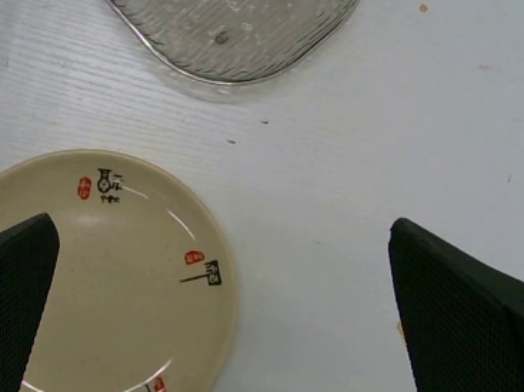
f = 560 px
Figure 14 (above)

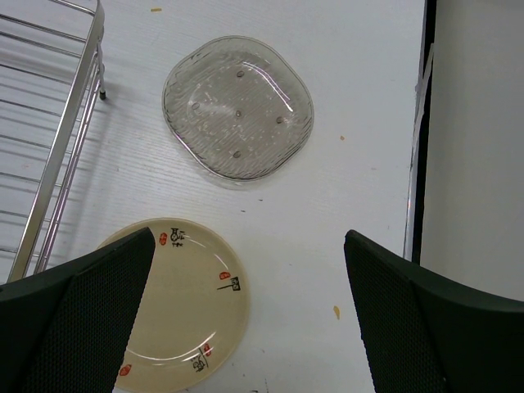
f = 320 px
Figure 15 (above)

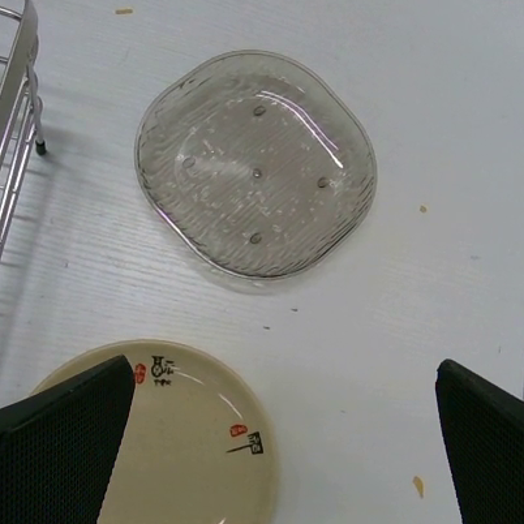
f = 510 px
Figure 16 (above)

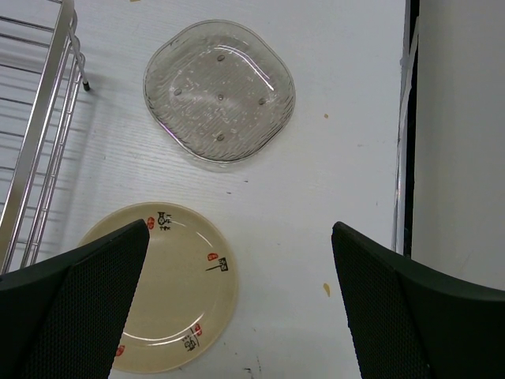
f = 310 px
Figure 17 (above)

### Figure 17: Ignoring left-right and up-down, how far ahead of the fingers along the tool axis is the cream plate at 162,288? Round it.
Projected onto the approach axis, the distance from the fingertips to the cream plate at 162,288 comes to 3 cm.

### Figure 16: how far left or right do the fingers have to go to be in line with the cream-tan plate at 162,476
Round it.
The arm's lateral step to align the jaws with the cream-tan plate at 162,476 is 8 cm left.

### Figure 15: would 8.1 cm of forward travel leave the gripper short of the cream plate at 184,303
no

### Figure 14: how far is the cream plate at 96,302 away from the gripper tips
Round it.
The gap from the gripper tips to the cream plate at 96,302 is around 17 cm.

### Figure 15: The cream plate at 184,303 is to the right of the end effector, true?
no

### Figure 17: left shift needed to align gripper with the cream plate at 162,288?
yes

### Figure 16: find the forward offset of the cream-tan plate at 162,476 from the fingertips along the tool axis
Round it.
Only counting the approach direction, the cream-tan plate at 162,476 is forward of the fingertip plane by 3 cm.

